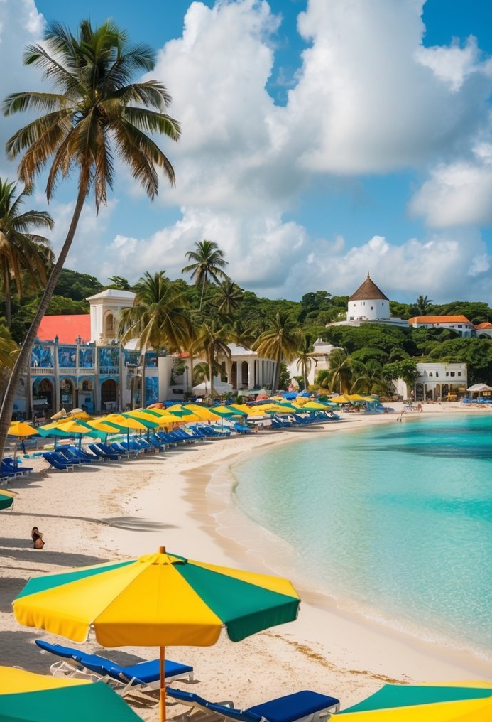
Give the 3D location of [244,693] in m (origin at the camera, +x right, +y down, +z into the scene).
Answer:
(-0.02, 3.60, 7.66)

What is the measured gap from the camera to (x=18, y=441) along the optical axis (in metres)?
33.9

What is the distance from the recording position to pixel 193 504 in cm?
2125

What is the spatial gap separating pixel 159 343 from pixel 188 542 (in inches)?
1128

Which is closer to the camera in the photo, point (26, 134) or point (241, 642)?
point (241, 642)

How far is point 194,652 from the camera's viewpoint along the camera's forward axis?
29.7 ft

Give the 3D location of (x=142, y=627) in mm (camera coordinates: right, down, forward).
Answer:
(-788, 2021, 5382)

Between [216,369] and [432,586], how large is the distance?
45.1 m

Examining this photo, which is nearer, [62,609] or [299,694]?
[62,609]

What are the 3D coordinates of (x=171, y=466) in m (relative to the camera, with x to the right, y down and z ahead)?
(-3.11, 4.40, 29.65)

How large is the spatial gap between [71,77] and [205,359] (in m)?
44.3

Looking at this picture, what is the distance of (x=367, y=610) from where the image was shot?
39.6 ft

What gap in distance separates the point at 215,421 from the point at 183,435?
10028 mm

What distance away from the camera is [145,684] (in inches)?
270

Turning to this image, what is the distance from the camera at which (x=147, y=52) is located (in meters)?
17.7

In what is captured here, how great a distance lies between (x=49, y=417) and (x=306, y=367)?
38685 mm

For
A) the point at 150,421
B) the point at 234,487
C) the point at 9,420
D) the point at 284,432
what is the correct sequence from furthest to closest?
the point at 284,432, the point at 150,421, the point at 234,487, the point at 9,420

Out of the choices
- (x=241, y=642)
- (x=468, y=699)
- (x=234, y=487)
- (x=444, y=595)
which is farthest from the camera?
(x=234, y=487)

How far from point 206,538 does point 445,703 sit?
521 inches

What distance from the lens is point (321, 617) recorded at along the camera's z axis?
1125cm

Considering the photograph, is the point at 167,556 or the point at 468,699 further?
the point at 167,556

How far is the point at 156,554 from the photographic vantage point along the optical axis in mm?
6195

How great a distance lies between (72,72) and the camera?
1760 cm
